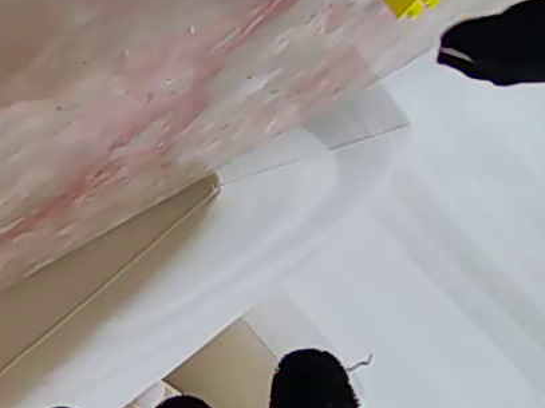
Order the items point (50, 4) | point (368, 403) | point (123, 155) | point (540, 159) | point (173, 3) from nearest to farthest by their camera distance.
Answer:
point (50, 4) < point (173, 3) < point (123, 155) < point (368, 403) < point (540, 159)

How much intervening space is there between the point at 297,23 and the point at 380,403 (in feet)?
1.197

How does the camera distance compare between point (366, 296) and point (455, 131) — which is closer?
point (366, 296)

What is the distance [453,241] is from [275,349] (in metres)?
0.234

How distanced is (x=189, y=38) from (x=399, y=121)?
0.492 m

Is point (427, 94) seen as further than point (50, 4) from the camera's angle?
Yes

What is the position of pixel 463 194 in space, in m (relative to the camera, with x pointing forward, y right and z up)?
(0.780, 0.191, 0.008)

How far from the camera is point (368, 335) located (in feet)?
2.180

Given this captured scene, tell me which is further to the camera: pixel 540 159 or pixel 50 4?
pixel 540 159

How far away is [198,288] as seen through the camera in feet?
2.006

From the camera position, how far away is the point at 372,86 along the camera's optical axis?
2.592 ft

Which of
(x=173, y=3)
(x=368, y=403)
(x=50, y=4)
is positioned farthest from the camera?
(x=368, y=403)

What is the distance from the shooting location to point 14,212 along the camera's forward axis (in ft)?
1.258

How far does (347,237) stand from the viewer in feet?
2.303

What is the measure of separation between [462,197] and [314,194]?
0.550 feet

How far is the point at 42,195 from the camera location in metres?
0.392

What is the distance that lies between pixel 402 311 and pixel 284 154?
18.3 cm

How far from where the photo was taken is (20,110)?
0.904 ft

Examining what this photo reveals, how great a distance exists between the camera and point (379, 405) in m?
0.637

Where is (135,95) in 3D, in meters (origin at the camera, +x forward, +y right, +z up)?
(0.342, -0.065, 0.051)

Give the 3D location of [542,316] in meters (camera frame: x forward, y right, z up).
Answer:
(0.754, 0.263, -0.112)

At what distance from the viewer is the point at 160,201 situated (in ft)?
1.971

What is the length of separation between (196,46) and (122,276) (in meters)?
0.294
